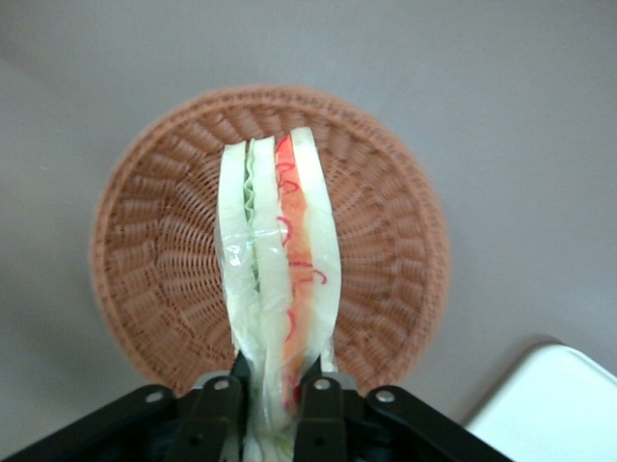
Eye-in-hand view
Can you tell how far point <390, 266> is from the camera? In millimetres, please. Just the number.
342
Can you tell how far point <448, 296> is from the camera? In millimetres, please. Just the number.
360
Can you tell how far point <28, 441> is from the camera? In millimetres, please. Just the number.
399
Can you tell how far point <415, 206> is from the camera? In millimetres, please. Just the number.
297
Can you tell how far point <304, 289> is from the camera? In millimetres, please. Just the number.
134
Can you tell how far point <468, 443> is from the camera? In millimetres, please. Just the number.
90
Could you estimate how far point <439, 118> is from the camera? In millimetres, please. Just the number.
331
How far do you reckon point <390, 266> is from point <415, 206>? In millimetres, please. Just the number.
69
